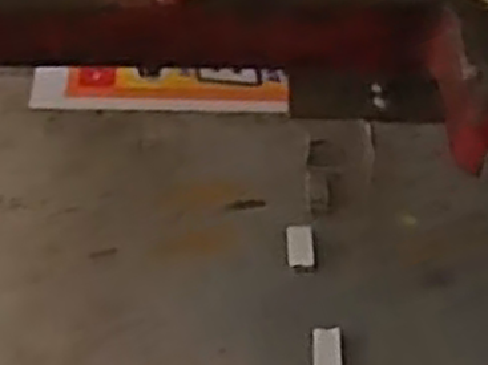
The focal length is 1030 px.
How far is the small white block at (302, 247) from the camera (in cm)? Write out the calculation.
Endpoints: (299, 224), (302, 271)
Real size ≈ 2.2 cm
Size in the image = √((302 − 299)² + (271 − 224)²) = 47 px
Distance from the camera = focal length × real size ÷ size in the image = 1030 × 2.2 ÷ 47 = 48.2 cm
